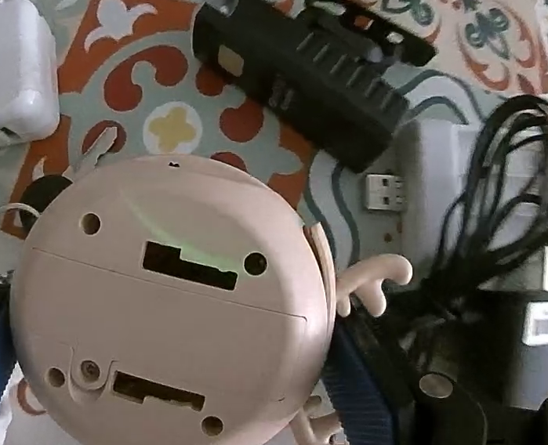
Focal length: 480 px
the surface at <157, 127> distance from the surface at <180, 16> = 0.044 m
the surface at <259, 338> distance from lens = 0.089 m
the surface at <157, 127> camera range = 0.154 m
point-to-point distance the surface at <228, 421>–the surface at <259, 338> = 0.018 m
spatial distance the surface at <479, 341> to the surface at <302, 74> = 0.095 m
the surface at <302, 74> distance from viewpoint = 0.134 m
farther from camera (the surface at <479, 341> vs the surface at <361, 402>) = the surface at <479, 341>
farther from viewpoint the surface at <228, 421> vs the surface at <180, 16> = the surface at <180, 16>
